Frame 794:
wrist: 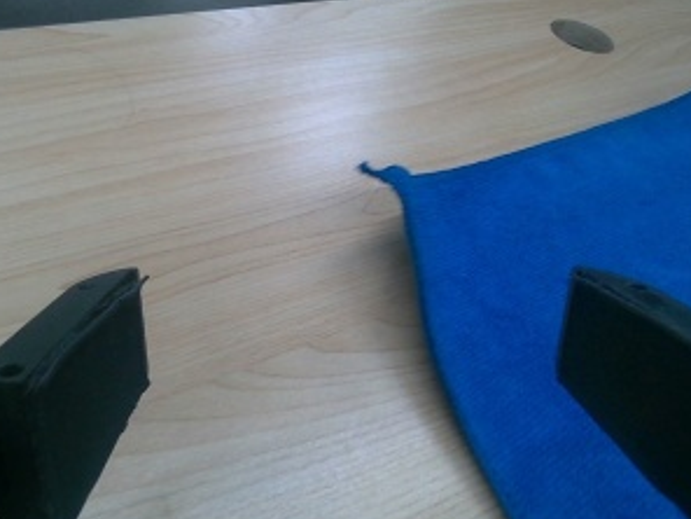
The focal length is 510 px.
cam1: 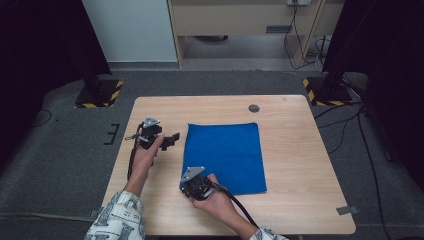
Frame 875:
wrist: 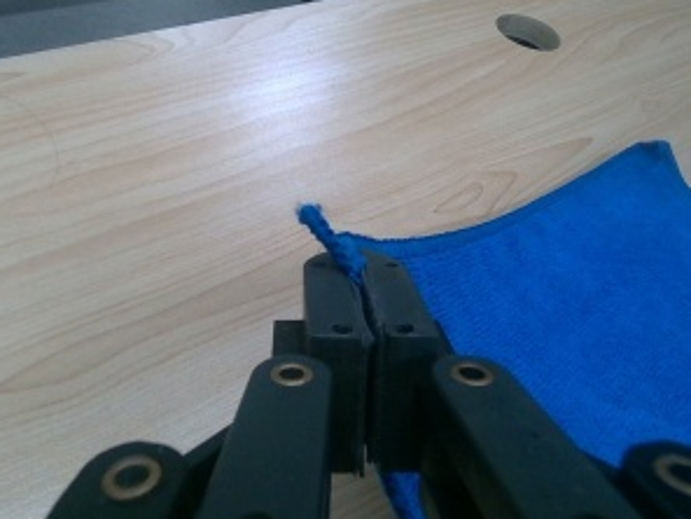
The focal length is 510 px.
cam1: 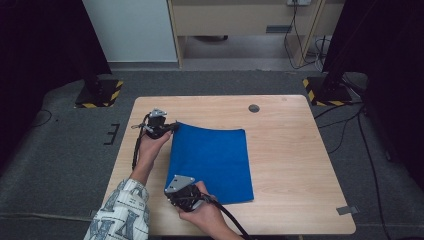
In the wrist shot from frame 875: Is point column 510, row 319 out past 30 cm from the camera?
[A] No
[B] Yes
A
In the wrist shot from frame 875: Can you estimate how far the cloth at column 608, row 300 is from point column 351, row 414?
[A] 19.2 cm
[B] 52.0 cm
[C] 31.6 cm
A
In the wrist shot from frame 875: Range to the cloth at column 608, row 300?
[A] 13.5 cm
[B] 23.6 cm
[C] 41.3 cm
B
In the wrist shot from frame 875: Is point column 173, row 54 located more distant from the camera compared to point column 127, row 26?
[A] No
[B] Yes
A
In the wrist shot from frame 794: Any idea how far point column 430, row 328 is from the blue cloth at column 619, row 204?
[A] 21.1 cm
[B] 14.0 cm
B
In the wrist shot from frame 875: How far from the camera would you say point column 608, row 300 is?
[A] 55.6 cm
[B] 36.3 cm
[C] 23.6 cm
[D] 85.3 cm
C
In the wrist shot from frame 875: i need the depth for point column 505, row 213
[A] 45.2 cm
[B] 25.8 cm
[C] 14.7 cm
B
